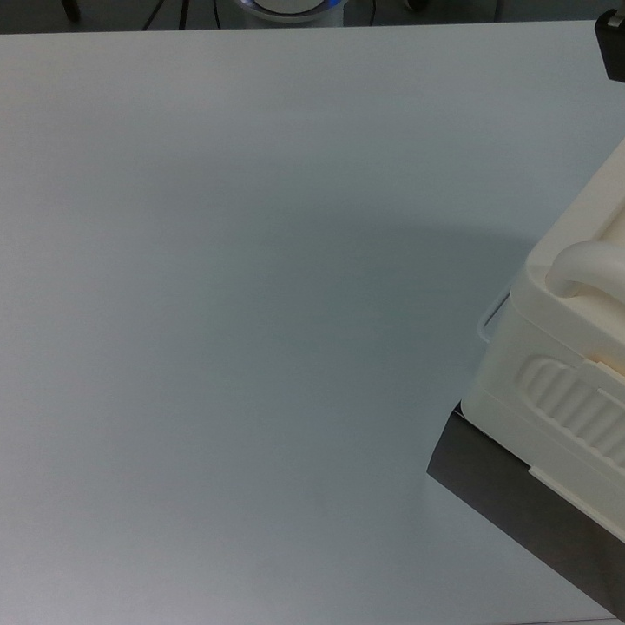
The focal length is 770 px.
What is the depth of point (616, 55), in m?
0.561
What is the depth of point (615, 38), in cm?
54.6
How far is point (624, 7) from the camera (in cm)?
54.0
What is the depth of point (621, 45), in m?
0.549
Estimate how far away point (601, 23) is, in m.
0.544
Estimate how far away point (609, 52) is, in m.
0.563
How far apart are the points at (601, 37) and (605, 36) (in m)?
0.004
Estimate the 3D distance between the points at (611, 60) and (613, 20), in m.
0.038
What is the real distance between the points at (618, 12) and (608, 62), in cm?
4.2
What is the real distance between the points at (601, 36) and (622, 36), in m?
0.018
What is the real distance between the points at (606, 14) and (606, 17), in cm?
0.3
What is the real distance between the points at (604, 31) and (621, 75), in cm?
4.2
